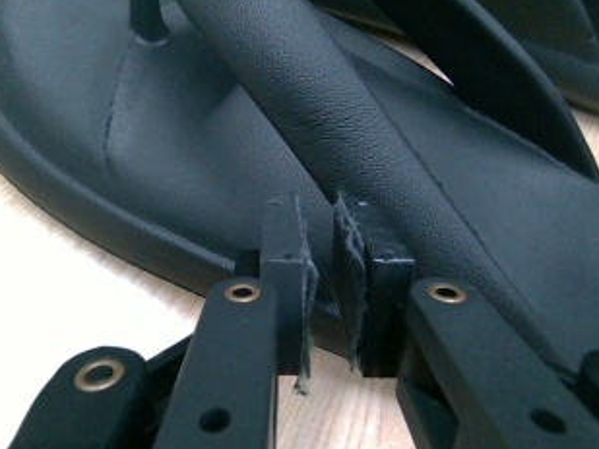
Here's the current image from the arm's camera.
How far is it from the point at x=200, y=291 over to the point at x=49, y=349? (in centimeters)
4.5 cm
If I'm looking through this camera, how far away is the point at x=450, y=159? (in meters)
0.173 m
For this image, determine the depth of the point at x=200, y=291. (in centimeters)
11.3 cm
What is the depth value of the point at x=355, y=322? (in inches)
3.2 in
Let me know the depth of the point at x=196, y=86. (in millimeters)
149 mm
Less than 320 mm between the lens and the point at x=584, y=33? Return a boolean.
true
